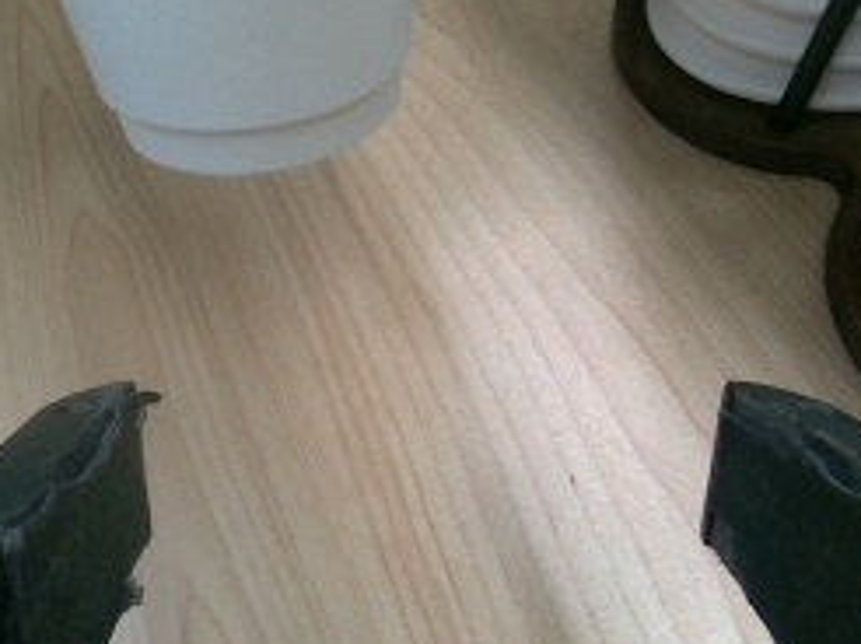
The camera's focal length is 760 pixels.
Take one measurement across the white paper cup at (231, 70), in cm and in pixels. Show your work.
Actual span ~ 5.5 cm
Edges: (92, 70), (397, 70)
Span in pixels = 397 - 92 = 305 px
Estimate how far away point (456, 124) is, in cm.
22.8
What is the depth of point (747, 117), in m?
0.199
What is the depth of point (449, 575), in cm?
17.4
